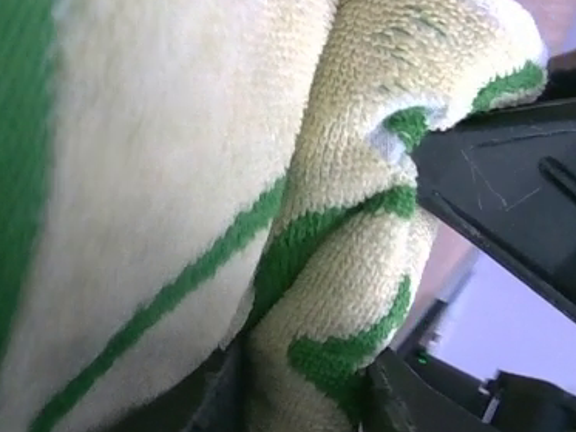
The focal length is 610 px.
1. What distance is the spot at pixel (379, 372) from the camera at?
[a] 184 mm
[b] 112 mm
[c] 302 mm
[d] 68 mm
b
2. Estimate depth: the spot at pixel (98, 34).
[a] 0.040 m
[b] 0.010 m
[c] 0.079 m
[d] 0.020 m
c
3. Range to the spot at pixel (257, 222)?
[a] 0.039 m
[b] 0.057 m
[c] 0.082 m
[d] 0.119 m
d
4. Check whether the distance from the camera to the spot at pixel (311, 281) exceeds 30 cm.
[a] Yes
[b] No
b
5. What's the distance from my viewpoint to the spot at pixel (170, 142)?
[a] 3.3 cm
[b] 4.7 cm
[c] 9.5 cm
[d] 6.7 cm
c
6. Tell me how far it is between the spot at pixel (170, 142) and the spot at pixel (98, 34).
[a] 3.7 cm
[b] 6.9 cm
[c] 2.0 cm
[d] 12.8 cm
c
